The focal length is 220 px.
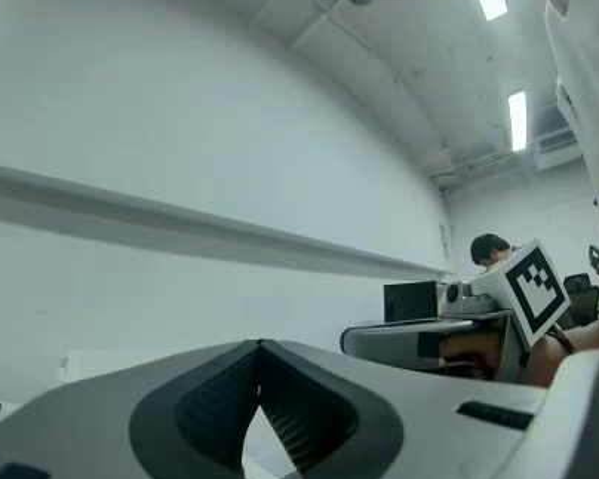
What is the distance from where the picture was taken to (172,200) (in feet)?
2.357

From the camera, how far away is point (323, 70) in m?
1.820

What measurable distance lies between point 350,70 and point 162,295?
2384 mm

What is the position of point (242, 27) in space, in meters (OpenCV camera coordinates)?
(-0.348, -1.524, 1.180)

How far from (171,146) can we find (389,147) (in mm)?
2392

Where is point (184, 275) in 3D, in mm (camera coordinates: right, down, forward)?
(-472, 155, 849)

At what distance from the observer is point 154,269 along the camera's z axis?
76.8 centimetres

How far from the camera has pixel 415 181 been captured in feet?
9.460

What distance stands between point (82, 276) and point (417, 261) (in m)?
2.631

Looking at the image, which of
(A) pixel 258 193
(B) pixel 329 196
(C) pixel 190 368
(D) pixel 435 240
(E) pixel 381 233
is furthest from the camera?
(D) pixel 435 240

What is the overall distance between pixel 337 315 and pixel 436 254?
217.8cm

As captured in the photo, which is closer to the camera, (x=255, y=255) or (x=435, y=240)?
(x=255, y=255)

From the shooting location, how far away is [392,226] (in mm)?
1977

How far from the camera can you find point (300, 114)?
136.9cm

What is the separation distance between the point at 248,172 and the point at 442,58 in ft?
7.664

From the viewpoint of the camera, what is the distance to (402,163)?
8.649ft

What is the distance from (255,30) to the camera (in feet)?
4.175

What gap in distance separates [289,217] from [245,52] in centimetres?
112.2

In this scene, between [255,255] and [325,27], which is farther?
[325,27]

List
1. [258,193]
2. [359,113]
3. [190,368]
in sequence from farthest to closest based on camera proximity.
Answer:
1. [359,113]
2. [258,193]
3. [190,368]

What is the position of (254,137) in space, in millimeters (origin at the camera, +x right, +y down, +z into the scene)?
(-219, -521, 1050)

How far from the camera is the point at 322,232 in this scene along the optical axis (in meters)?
1.271
